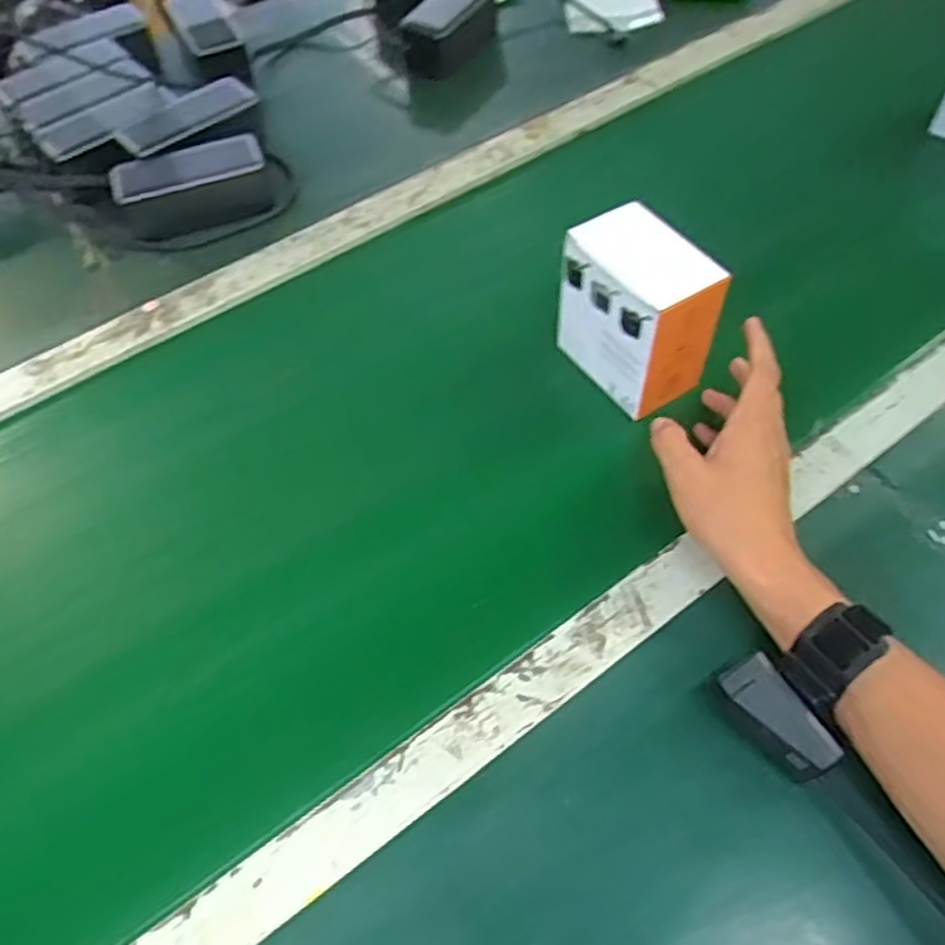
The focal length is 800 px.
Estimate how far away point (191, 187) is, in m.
0.71
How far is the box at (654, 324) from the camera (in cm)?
60.2
